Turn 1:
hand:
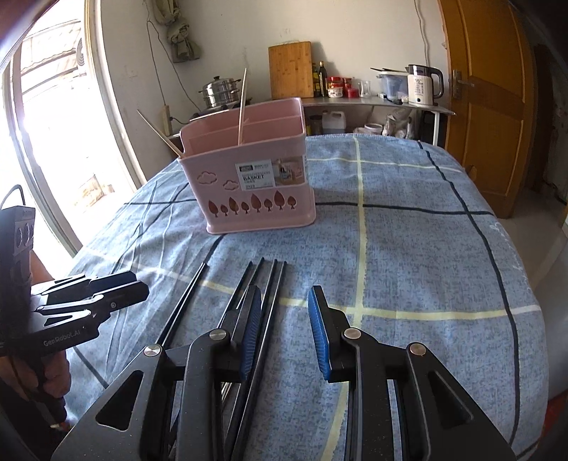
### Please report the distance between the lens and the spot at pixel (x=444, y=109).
77.1 centimeters.

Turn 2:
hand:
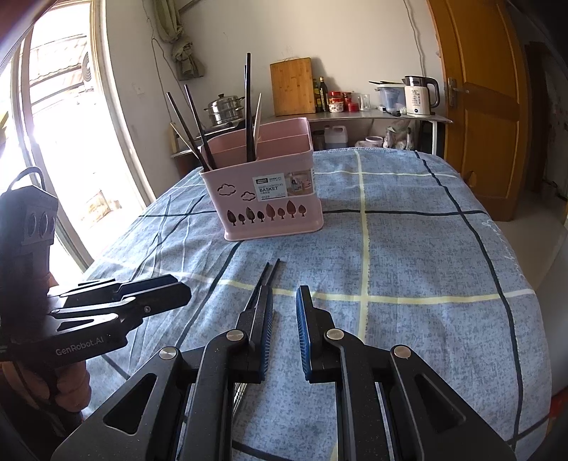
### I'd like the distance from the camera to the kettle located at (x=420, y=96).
77.2 centimeters.

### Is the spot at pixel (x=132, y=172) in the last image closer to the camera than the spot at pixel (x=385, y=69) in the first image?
No.

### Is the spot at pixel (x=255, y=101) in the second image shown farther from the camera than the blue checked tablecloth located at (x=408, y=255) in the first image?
Yes.

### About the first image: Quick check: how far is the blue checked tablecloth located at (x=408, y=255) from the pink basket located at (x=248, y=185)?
18.1 centimeters.

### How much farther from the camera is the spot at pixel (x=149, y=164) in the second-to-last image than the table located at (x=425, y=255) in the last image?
100.5 centimeters.

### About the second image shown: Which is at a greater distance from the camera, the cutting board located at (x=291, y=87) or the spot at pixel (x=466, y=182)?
The cutting board located at (x=291, y=87).

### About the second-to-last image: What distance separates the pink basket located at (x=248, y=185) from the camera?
23.0 centimeters.

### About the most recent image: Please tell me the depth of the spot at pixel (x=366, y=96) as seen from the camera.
113.8 centimeters.

